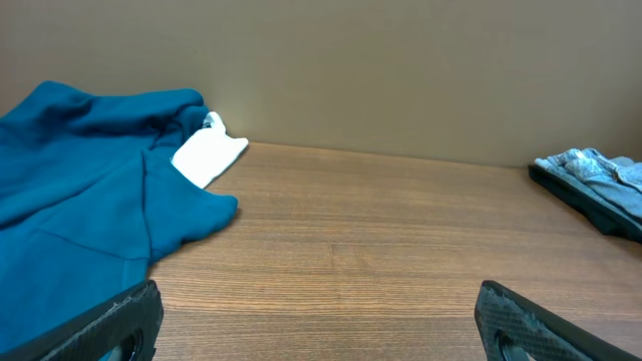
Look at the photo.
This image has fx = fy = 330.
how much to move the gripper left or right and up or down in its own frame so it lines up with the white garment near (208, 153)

Left by 17.0 cm, down by 10.6 cm.

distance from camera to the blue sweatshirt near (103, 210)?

32.3 cm.

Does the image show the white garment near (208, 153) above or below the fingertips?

Above.

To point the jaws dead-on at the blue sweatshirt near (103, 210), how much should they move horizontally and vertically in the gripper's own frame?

Left by 21.7 cm, down by 9.6 cm.

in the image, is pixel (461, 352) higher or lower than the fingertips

Lower.

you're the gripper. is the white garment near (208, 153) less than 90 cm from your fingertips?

Yes.

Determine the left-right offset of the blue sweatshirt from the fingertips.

Left by 21.7 cm.

